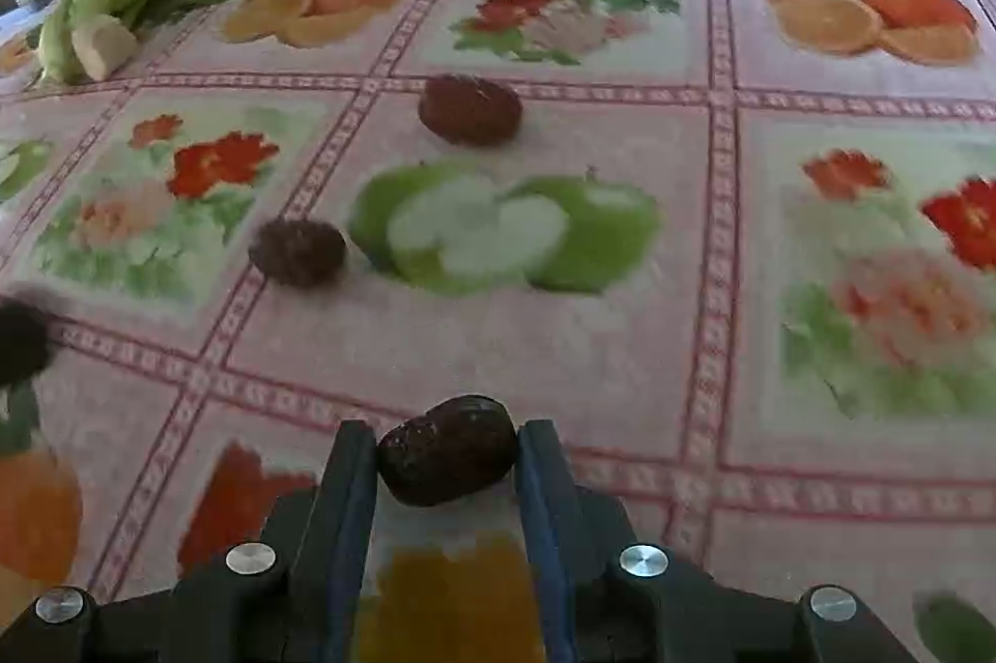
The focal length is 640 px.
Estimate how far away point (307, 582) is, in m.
0.076
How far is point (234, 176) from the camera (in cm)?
20.6
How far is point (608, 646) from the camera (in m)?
0.067
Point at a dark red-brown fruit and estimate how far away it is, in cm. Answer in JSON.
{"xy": [450, 466], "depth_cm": 11.2}
